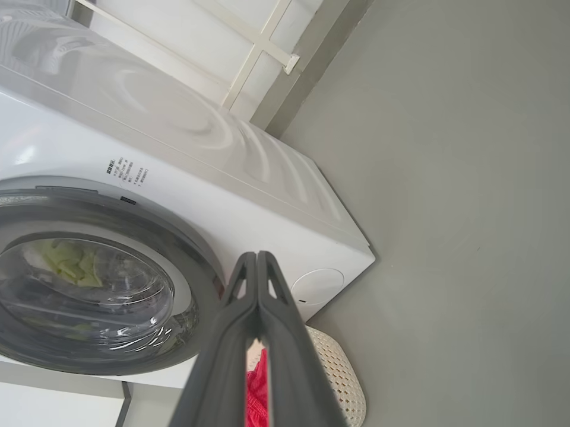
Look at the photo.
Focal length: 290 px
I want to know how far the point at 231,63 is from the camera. 1.006 m
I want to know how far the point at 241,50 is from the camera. 0.994 m
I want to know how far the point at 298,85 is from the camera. 0.995 m
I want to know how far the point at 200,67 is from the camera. 0.985 m
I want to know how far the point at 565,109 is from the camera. 0.390 m
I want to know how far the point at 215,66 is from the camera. 0.997 m
